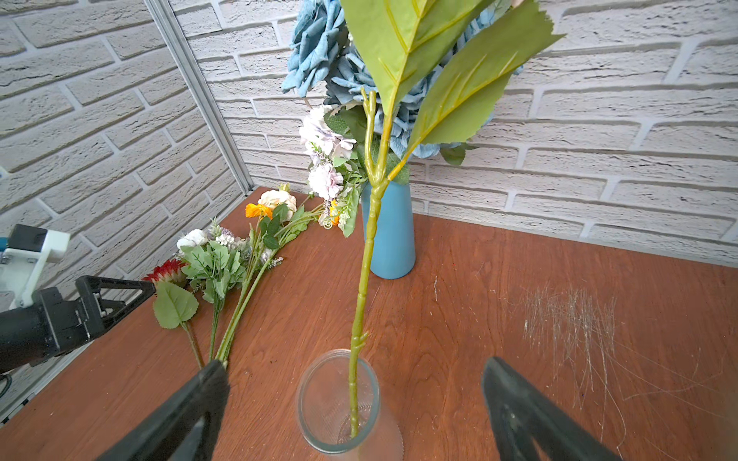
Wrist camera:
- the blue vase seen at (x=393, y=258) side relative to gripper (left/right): right
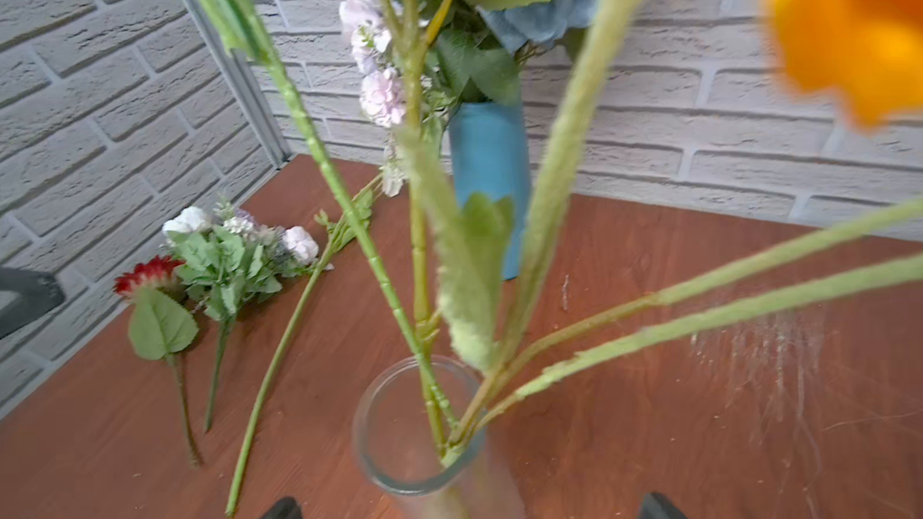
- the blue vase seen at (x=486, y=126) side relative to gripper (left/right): right
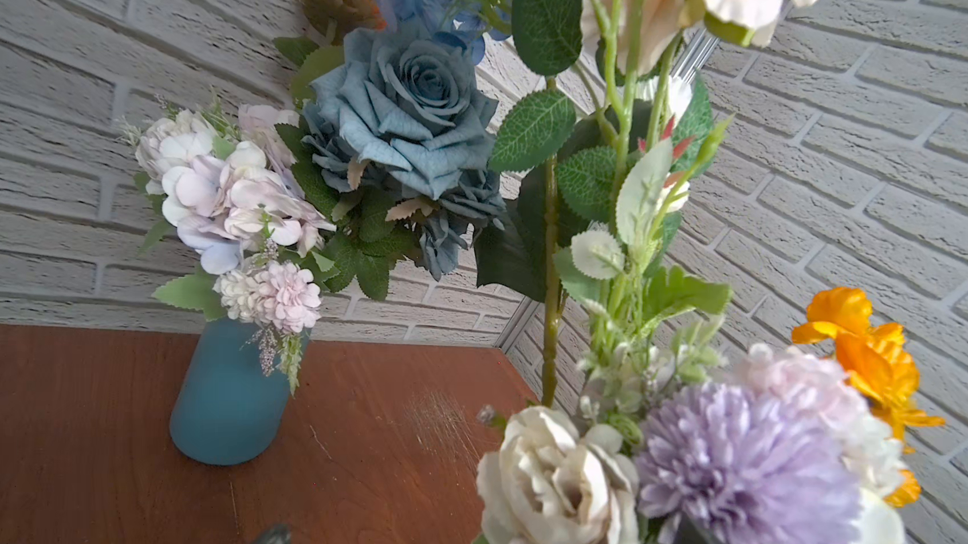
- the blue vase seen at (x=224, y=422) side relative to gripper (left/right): left
